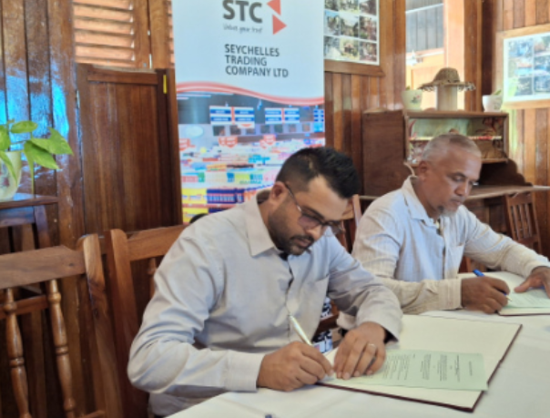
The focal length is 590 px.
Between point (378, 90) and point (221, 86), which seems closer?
point (221, 86)

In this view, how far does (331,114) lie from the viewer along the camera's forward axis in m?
3.89

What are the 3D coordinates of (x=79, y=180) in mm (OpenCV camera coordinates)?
(-882, -128, 2648)

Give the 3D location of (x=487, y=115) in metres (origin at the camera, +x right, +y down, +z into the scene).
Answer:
(1.58, -0.70, 4.47)

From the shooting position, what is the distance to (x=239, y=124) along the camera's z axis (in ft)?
9.70

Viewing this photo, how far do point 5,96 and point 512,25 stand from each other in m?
4.30

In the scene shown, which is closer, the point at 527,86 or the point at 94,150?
the point at 94,150

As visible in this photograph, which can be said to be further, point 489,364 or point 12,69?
point 12,69

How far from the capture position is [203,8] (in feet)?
9.13

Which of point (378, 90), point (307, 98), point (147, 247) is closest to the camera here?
point (147, 247)

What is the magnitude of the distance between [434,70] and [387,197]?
248 inches

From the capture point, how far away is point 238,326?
1.39m

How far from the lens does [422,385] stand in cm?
103

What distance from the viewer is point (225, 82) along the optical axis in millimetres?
2882

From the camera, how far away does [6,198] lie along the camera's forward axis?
2.13m

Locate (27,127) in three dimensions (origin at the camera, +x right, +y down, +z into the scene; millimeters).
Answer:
(-898, -295, 2126)

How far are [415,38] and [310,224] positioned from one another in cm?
753

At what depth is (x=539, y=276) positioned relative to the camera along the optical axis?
1.77 meters

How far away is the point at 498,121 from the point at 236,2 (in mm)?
2627

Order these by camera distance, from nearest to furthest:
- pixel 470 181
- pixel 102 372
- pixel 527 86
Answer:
pixel 102 372 < pixel 470 181 < pixel 527 86

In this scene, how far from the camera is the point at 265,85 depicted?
307 centimetres

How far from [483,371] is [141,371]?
645 mm

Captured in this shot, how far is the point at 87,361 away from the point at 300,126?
164 cm
